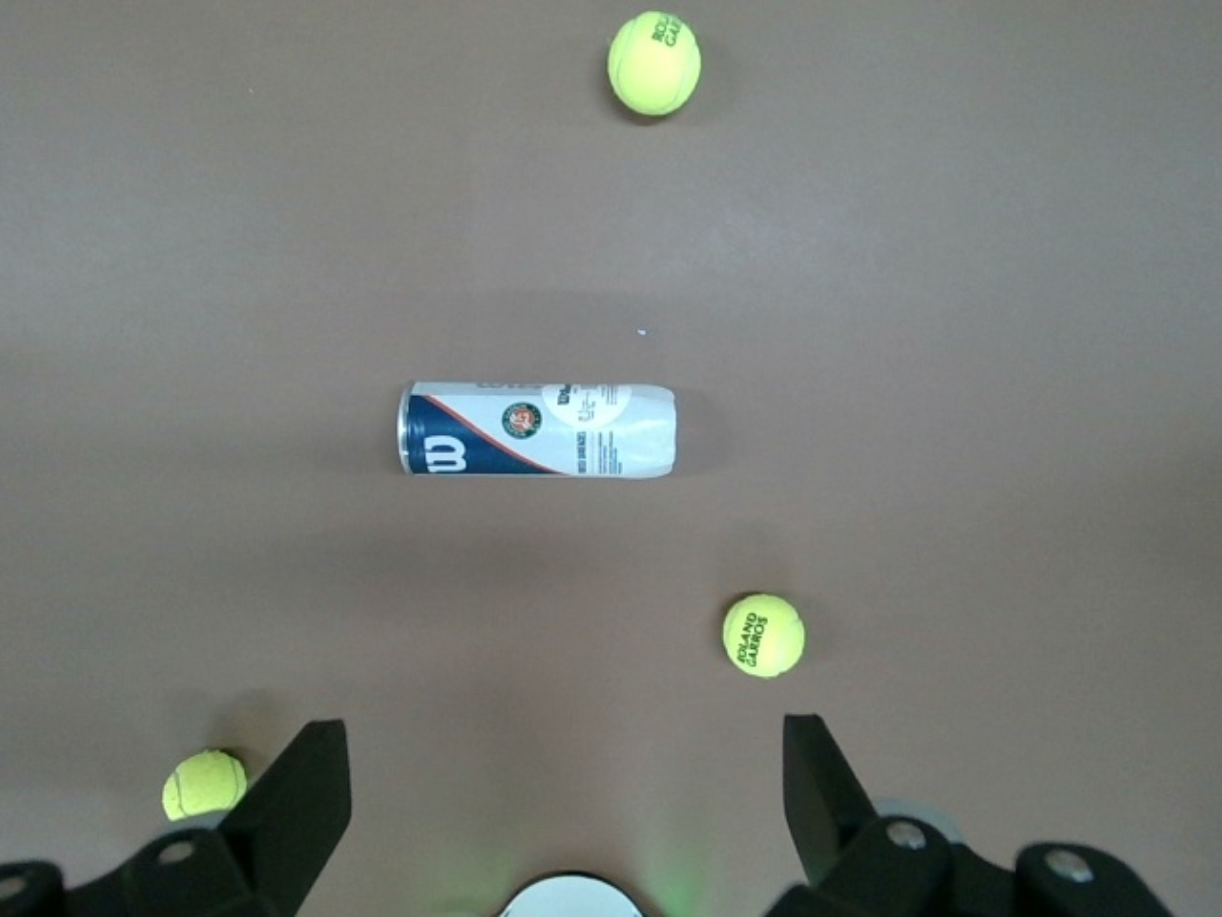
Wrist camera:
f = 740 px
Query: Does the can fit in 3 centimetres of space side to side?
Result: nope
Query: Looking at this picture, how long is the can? A rough figure will do. Don't use digits.
Result: twenty-one centimetres
Query: Estimate the distance between the camera and the can. A rough figure will do. Don't use digits.
Result: fifty-six centimetres
